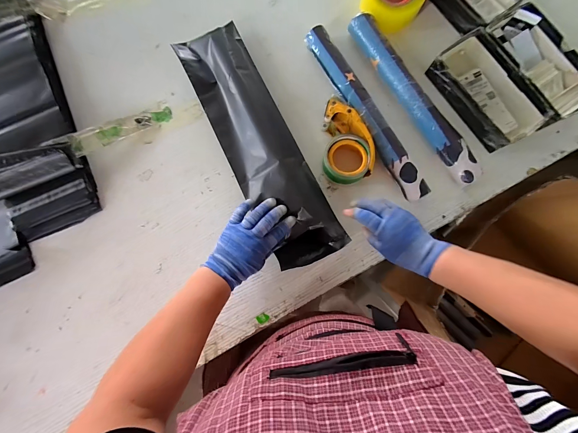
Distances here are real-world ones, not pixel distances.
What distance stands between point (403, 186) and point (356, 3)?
1.322ft

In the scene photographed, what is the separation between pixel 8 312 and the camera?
0.52 meters

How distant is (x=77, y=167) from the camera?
50.9 cm

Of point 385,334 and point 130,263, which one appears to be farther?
point 130,263

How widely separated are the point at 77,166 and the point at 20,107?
0.16 metres

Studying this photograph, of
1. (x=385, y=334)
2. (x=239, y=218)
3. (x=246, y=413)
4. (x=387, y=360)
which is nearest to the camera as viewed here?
(x=246, y=413)

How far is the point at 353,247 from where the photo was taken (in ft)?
1.75

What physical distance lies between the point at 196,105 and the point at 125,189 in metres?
0.21

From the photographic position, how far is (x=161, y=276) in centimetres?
52.5

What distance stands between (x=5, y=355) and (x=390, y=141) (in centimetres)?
80.4

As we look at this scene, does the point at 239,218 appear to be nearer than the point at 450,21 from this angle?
Yes

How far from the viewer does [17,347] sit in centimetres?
50.6

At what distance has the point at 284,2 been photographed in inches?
22.64

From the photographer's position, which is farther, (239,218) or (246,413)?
(239,218)

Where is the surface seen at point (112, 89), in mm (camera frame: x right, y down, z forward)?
(-345, -248, 544)

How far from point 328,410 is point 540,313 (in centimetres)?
27.4

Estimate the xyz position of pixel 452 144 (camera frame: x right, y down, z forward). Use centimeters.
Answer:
(29.3, -13.0, 50.0)

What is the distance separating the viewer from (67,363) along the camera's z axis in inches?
20.12

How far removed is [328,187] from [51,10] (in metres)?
0.64

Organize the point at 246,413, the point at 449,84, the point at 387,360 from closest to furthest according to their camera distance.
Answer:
the point at 246,413, the point at 387,360, the point at 449,84

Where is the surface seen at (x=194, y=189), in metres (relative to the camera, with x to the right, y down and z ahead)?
(-0.184, -0.052, 0.540)

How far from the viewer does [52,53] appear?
540mm

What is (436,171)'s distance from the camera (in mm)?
528
